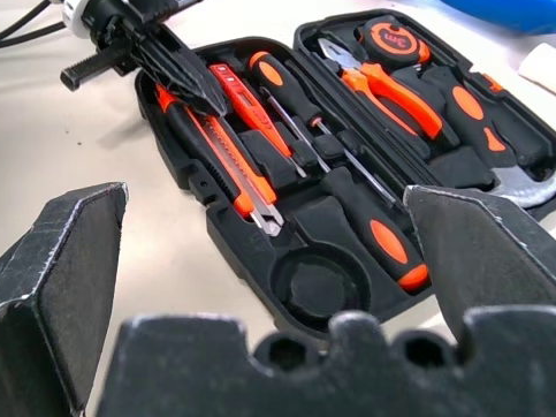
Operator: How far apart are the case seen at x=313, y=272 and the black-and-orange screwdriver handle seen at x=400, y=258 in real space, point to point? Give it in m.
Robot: 0.054 meters
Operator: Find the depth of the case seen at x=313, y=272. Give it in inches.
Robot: 10.5 inches
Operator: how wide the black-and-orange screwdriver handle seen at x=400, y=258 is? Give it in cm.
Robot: 2.3 centimeters
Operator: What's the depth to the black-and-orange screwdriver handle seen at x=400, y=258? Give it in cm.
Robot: 27.1 centimeters
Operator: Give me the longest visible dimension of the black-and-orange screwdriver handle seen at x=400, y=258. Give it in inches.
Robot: 3.6 inches
